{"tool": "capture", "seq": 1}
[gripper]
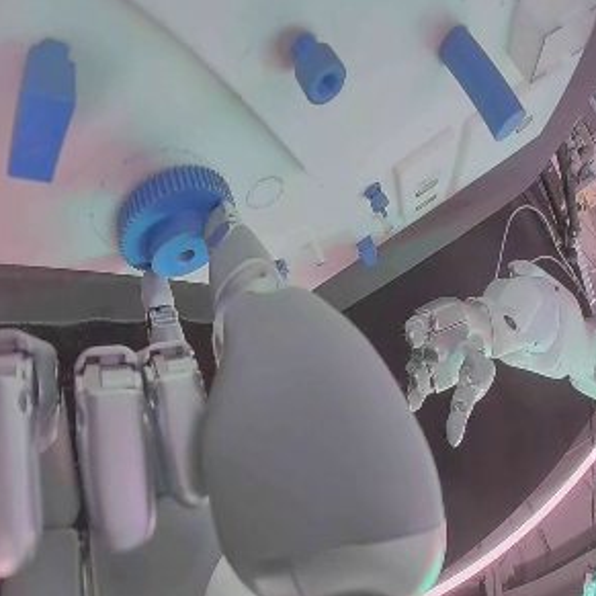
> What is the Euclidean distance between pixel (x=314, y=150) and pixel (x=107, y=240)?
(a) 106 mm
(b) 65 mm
(a) 106 mm
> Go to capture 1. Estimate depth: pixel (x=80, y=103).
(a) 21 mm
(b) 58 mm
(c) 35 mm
(b) 58 mm
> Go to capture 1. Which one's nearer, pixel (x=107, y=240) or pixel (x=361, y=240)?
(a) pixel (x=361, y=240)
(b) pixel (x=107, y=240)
(b) pixel (x=107, y=240)
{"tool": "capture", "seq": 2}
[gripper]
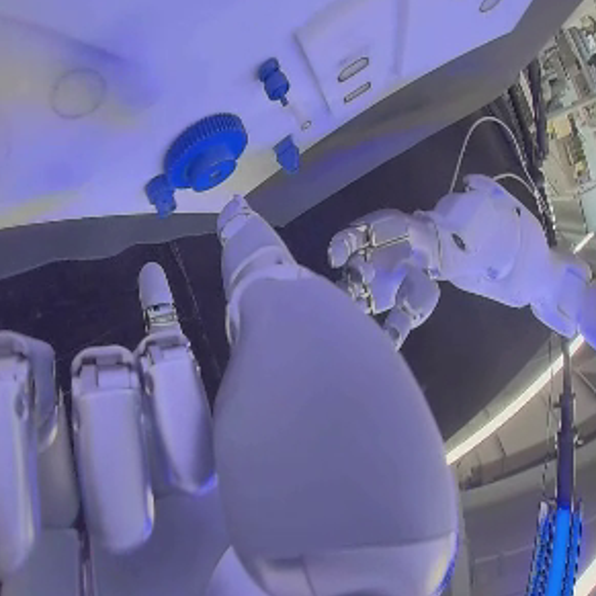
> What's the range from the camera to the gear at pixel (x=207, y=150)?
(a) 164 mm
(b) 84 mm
(a) 164 mm
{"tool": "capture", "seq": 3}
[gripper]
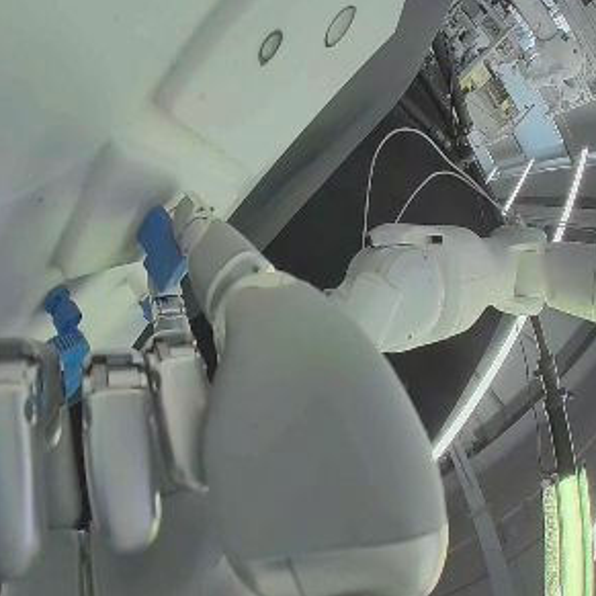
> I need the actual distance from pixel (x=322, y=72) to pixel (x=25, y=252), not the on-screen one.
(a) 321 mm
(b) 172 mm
(b) 172 mm
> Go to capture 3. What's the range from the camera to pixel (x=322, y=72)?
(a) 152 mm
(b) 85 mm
(a) 152 mm
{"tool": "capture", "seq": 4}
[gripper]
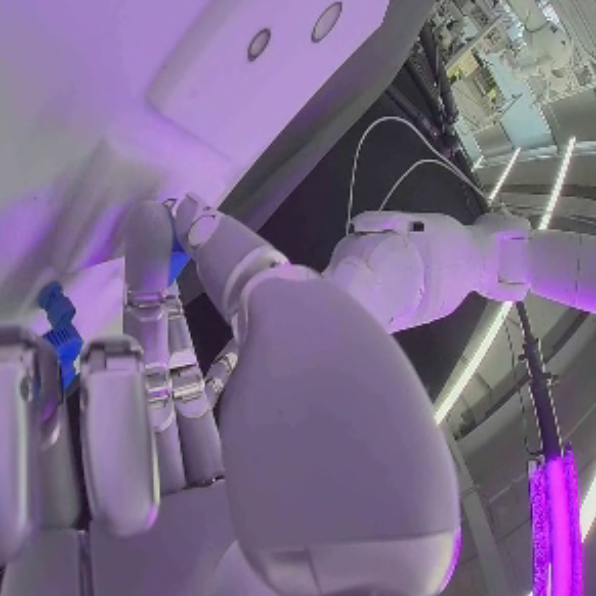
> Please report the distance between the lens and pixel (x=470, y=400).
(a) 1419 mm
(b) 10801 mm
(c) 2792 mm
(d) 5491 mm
(c) 2792 mm
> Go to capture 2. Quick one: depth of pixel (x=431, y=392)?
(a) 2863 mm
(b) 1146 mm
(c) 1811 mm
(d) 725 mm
(b) 1146 mm
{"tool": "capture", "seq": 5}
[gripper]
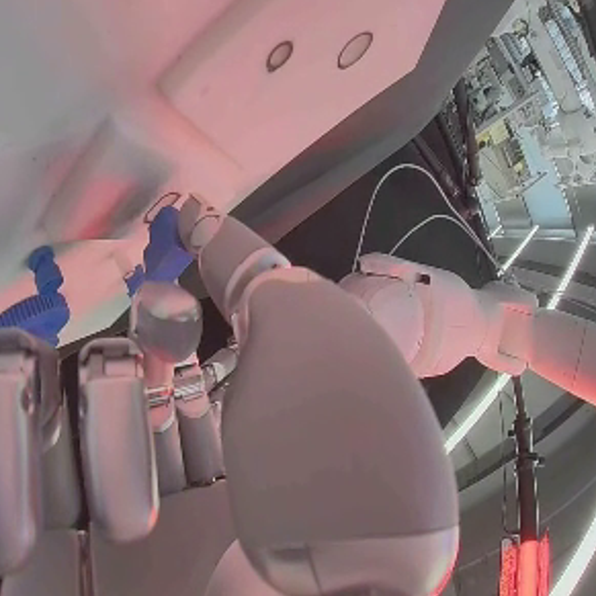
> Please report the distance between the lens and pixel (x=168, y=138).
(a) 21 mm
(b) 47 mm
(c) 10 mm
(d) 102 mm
(d) 102 mm
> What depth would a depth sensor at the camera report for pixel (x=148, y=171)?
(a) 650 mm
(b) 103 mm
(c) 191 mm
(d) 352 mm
(b) 103 mm
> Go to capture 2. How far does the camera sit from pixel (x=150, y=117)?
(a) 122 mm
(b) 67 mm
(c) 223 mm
(a) 122 mm
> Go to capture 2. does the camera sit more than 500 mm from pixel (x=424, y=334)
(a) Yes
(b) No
(a) Yes
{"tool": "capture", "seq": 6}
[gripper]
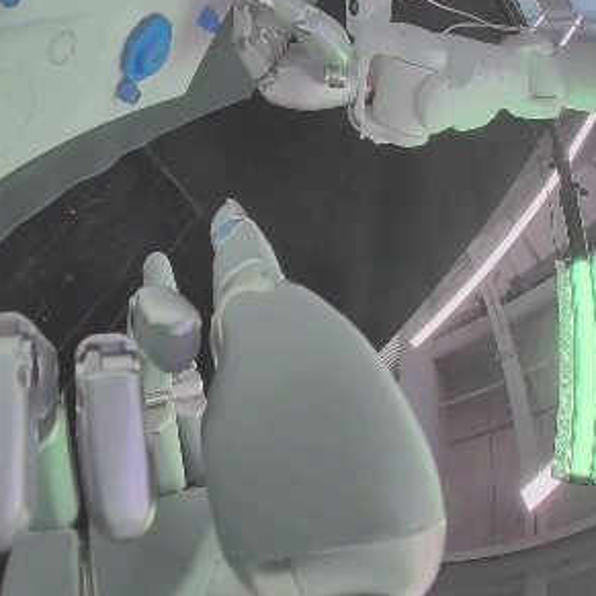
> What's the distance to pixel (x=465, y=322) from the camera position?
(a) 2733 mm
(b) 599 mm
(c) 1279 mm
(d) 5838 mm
(a) 2733 mm
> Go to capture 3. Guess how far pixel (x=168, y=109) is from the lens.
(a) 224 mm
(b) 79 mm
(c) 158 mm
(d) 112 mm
(b) 79 mm
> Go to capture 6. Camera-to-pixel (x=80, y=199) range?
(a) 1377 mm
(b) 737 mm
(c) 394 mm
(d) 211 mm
(b) 737 mm
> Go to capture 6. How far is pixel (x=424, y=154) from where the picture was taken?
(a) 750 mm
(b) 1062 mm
(b) 1062 mm
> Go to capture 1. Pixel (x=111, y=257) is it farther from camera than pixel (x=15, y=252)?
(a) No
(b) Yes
(b) Yes
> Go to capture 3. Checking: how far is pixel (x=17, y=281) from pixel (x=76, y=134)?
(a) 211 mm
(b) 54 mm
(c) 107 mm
(b) 54 mm
